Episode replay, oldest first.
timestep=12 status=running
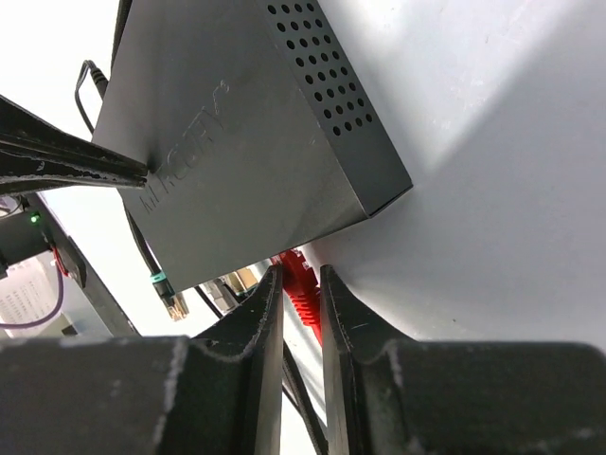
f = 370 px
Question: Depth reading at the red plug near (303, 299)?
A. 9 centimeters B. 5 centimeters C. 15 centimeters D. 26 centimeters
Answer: C

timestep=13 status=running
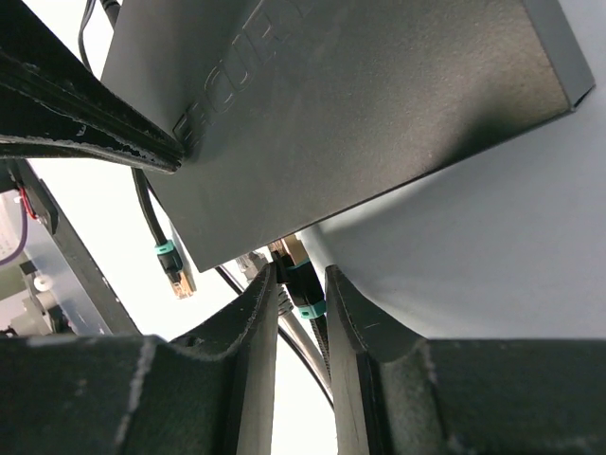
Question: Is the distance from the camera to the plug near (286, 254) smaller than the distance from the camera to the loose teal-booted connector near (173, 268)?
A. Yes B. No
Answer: A

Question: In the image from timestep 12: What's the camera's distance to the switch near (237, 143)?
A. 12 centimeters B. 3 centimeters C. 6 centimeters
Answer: A

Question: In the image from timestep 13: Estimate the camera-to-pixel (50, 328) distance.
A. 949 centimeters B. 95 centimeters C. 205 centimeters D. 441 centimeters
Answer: B

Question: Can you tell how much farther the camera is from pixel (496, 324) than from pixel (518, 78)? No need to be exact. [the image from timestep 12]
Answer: 3 centimeters.

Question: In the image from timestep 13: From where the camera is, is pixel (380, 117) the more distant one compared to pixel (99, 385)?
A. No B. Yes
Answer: B

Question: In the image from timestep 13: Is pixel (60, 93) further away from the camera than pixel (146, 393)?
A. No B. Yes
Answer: B

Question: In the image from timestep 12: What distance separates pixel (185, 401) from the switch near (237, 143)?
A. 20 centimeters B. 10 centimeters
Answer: B

